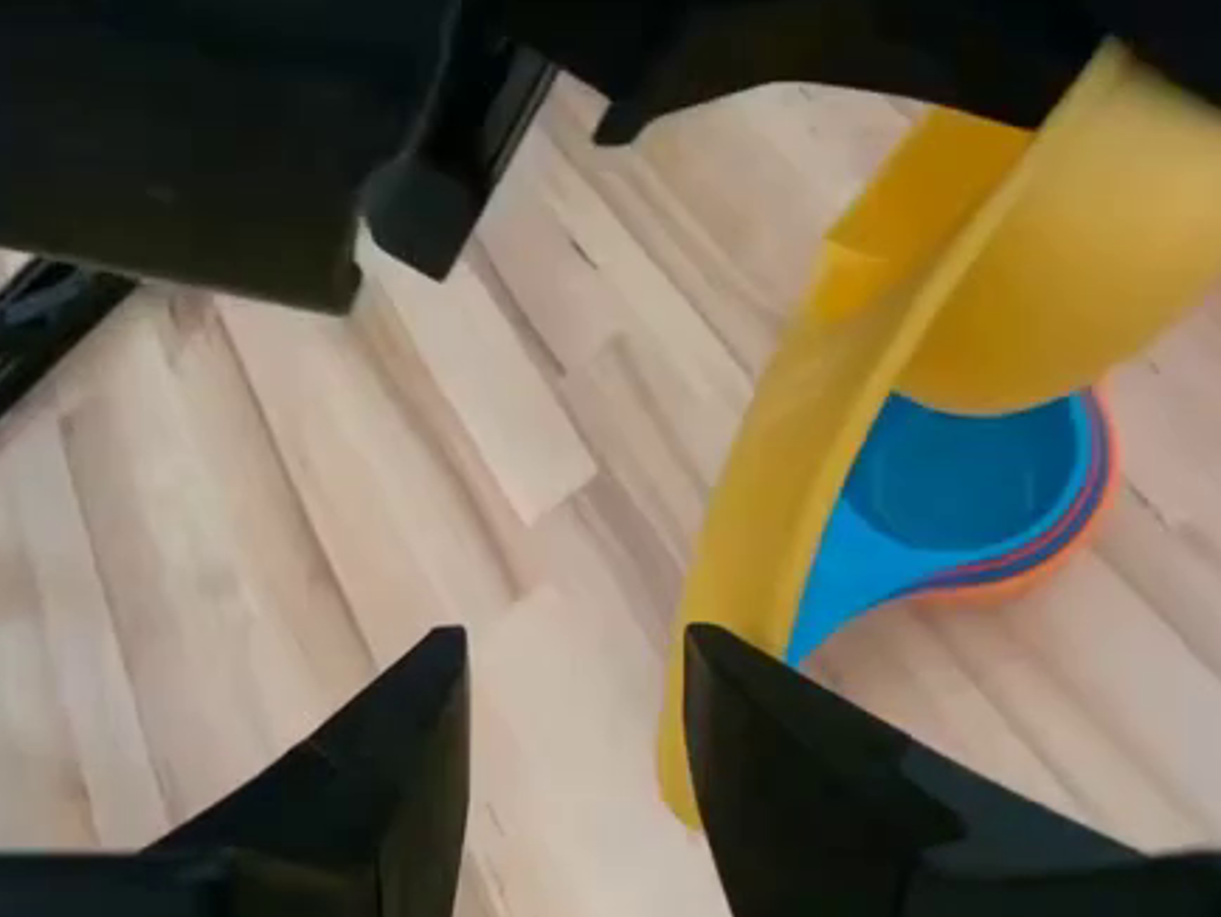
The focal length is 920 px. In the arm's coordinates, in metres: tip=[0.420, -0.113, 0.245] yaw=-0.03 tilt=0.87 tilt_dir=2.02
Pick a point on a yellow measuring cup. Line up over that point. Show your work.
Yellow measuring cup: pixel (1028, 246)
Spot straight below the gripper: (879, 795)
Gap right in the picture ≈ 0.056 m
Gap up in the picture ≈ 0.047 m
Picture right, in the arm's axes = (cos(yaw), sin(yaw)) = (cos(-0.03), sin(-0.03)) = (1.000, -0.030)
Picture up, in the arm's axes = (-sin(yaw), cos(yaw)) = (0.030, 1.000)
Move = gap right × picture right + gap up × picture up = 0.056 × (1.000, -0.030) + 0.047 × (0.030, 1.000) = (0.057, 0.045) m
Goal = tip + move = (0.420, -0.113) + (0.057, 0.045) = (0.477, -0.068) m
Length of the move = √(0.057² + 0.045²) = 0.073 m
Already lined up (within 0.02 m)? 0.073 ≥ 0.02, so no
